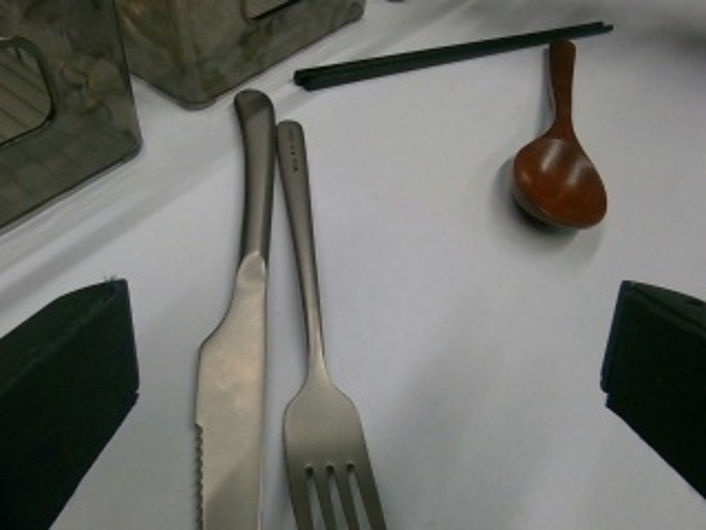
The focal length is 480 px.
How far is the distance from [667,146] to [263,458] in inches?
10.39

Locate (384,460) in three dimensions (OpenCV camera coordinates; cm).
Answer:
(0.9, 5.8, 14.3)

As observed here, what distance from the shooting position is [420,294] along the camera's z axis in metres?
0.18

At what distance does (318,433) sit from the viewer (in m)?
0.14

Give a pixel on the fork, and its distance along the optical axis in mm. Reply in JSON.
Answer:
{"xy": [318, 387], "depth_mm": 153}

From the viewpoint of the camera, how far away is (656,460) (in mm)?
157

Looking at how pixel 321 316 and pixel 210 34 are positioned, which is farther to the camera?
pixel 210 34

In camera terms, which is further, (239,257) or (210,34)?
(210,34)

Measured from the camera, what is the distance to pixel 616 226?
0.22 meters

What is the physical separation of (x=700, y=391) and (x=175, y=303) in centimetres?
14.5

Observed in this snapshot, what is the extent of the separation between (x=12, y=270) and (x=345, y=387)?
0.403 feet

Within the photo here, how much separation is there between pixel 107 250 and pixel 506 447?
0.15m

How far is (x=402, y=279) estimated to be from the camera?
0.18 meters

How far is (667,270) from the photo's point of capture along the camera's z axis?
21.0 centimetres

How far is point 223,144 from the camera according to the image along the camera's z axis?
0.707 ft

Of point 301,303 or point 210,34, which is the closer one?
point 301,303

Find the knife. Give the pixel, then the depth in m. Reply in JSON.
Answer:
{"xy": [234, 374], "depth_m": 0.150}

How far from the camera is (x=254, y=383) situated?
14.9cm

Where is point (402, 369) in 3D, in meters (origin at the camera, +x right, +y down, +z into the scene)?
(0.016, 0.035, 0.162)
